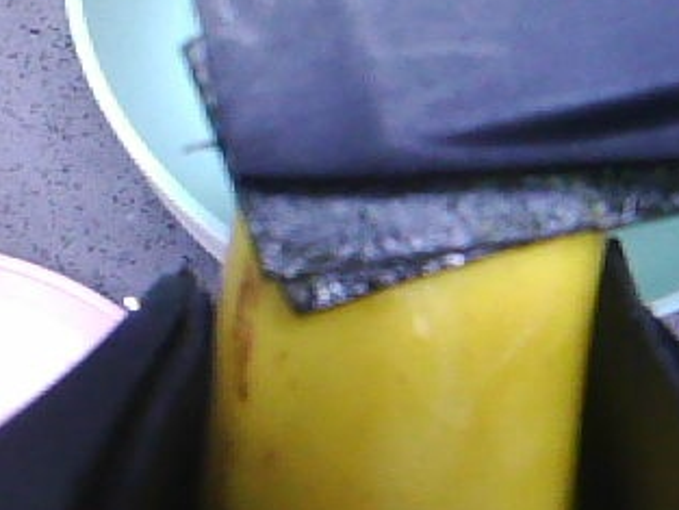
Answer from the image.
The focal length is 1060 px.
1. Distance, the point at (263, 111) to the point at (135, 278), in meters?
0.237
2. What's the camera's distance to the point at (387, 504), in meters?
0.099
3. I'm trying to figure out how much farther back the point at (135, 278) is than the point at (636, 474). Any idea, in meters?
0.220
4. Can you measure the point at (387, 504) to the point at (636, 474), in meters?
0.023
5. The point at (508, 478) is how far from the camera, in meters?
0.101
